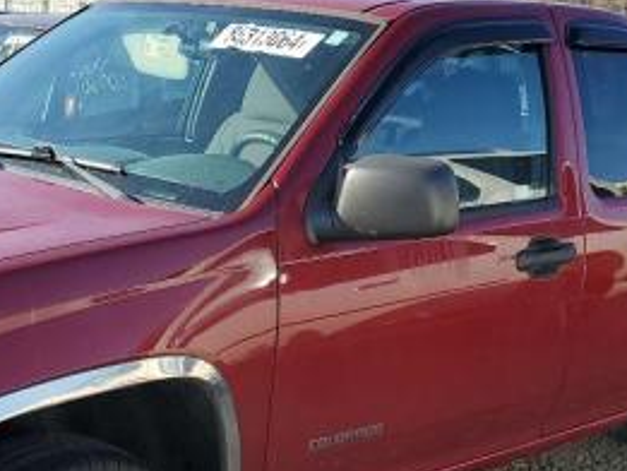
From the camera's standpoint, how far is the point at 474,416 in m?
3.87

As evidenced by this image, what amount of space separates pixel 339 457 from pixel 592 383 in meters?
1.22

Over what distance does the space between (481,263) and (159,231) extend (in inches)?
43.6

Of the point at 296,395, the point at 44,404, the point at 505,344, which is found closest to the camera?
the point at 44,404

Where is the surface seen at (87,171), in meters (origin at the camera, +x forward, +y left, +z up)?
(3.47, 0.62, 0.18)

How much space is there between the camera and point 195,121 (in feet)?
12.0

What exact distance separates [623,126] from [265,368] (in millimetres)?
1877

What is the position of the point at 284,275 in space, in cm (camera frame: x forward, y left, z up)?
(321, 7, -10)

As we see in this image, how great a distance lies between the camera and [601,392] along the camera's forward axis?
14.4ft

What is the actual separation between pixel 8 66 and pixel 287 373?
5.66 feet

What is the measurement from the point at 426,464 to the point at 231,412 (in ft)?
2.92

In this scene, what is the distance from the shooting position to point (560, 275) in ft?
13.2

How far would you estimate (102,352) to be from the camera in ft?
9.24

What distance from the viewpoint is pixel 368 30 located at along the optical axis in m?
3.69

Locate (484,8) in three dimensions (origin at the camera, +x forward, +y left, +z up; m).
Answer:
(4.00, -0.51, 0.68)

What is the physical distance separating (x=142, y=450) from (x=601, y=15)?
230 cm

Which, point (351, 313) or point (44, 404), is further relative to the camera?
point (351, 313)

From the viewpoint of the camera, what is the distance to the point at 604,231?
4.21m

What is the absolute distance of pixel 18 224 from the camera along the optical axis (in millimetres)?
3000

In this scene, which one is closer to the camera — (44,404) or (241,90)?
(44,404)

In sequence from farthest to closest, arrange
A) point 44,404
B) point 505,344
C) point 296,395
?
point 505,344 > point 296,395 > point 44,404

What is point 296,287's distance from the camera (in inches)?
127
